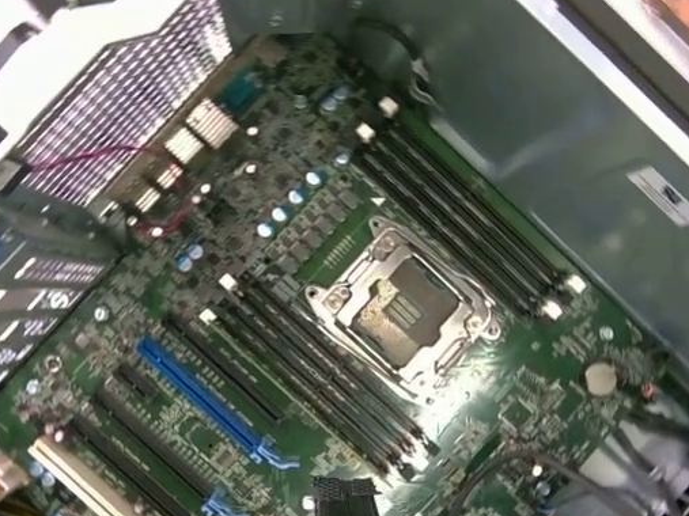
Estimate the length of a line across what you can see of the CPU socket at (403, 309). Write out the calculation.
Actual size ≈ 8.5 cm
Edges: (353, 262), (458, 360)
Size in pixels = √((458 - 353)² + (360 - 262)²) = 144 px
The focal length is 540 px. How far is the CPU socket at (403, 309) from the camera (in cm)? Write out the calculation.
Distance from the camera = focal length × actual size / size in pixels = 540 × 8.5 / 144 = 31.9 cm
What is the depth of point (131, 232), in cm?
31.4
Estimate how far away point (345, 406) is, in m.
0.32
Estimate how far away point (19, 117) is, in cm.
16.3
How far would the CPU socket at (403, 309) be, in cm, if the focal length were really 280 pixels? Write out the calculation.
Distance from the camera = focal length × actual size / size in pixels = 280 × 8.5 / 144 = 16.5 cm
